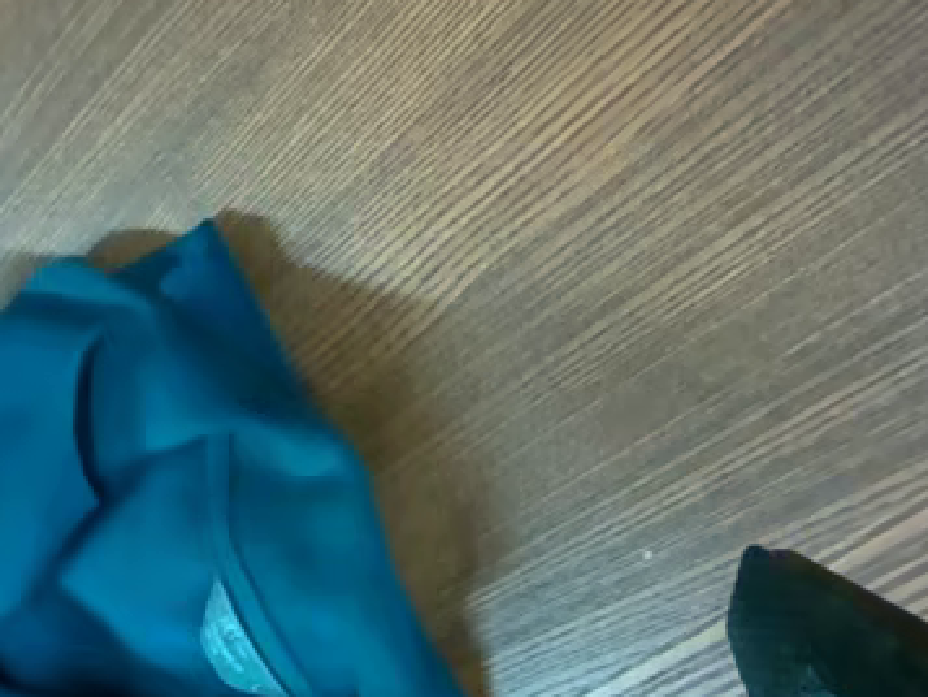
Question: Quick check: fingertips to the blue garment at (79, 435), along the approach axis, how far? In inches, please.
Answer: 5.7

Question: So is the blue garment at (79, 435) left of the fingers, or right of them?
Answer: left

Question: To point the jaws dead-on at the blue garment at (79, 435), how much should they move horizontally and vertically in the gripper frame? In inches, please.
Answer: 3.3 left and 3.3 down

